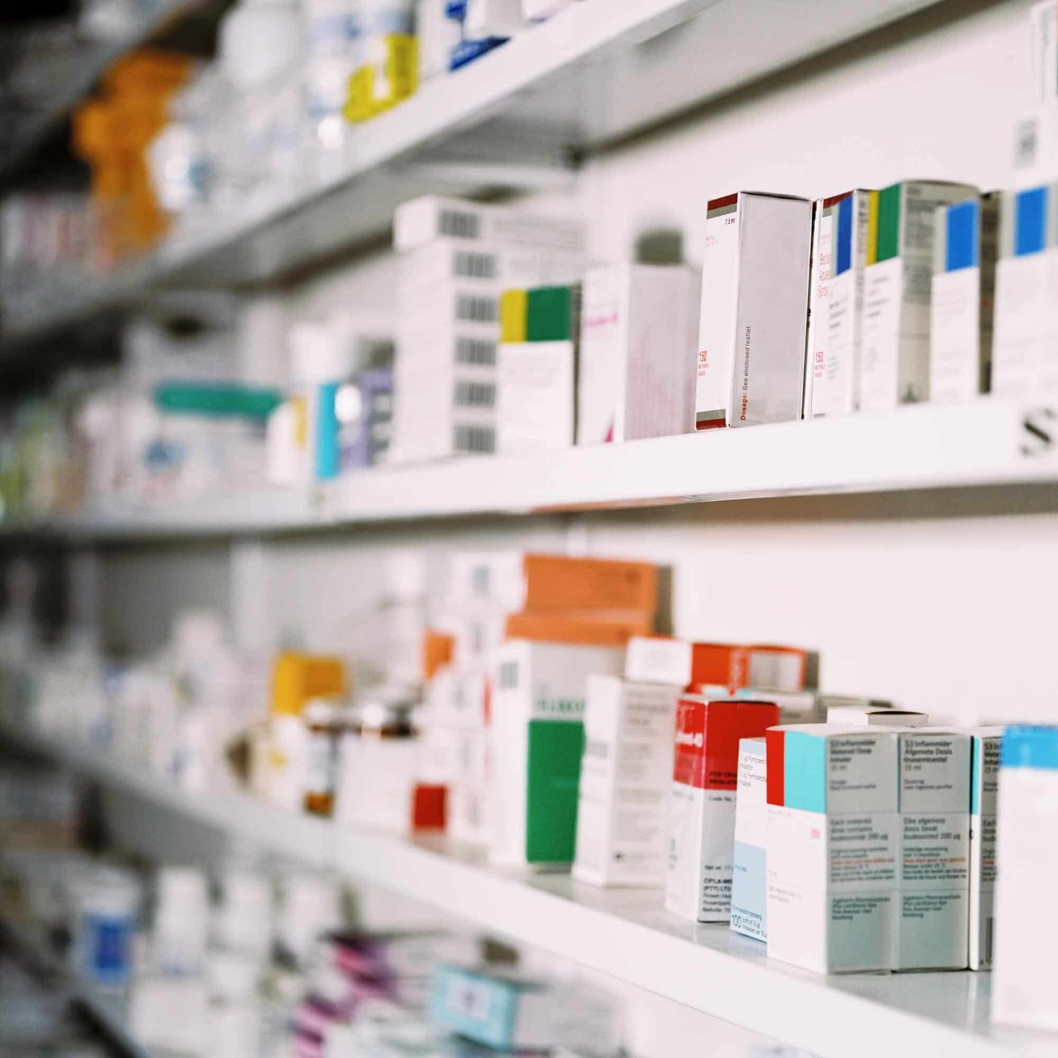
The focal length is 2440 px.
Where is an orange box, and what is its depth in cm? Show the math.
Pixel: (589, 584)
Edges: (526, 580), (657, 587)
Apparent size = sqrt((657 - 526)**2 + (587 - 580)**2) = 131 px
Real size ~ 6.9 cm
Depth = focal length * real size / apparent size = 2440 * 6.9 / 131 = 128.5 cm
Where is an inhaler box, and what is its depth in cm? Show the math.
Pixel: (831, 846)
Edges: (827, 723), (833, 971)
Apparent size = sqrt((833 - 827)**2 + (971 - 723)**2) = 248 px
Real size ~ 9.9 cm
Depth = focal length * real size / apparent size = 2440 * 9.9 / 248 = 97.4 cm
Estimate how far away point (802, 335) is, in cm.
103.9
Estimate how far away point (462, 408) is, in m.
1.293
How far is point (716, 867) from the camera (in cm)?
106.7
